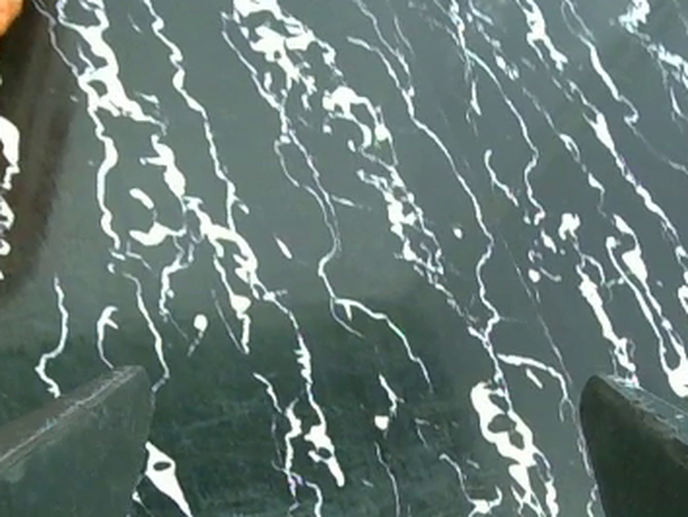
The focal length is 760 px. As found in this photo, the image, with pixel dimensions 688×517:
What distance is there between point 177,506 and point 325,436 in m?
0.068

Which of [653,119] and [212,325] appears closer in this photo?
[212,325]

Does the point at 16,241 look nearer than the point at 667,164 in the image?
Yes

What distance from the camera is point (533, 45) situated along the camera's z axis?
541mm

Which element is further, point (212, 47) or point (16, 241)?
point (212, 47)

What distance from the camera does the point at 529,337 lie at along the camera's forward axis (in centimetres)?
39.1

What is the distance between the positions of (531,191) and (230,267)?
199 millimetres

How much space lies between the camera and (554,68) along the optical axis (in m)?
0.536

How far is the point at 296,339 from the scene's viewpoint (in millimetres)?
342

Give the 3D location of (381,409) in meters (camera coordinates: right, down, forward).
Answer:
(0.017, 0.068, 0.338)

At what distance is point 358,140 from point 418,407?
0.158 metres

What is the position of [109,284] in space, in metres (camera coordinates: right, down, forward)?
(-0.099, 0.011, 0.325)

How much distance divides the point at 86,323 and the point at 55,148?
9.1 centimetres

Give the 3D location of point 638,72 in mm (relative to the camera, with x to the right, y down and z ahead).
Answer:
(224, -141, 574)

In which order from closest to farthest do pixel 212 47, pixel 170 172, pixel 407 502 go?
pixel 407 502 < pixel 170 172 < pixel 212 47

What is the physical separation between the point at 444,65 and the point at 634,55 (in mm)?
191

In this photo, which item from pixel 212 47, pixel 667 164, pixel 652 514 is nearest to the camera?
pixel 652 514

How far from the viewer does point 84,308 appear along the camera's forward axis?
12.41 inches

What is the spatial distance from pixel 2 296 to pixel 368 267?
16.6 cm

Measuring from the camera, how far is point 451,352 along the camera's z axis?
14.50 inches

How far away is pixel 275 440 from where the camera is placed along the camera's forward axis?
1.024 feet

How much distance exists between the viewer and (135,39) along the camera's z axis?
1.339 feet

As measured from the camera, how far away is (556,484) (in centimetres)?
34.7
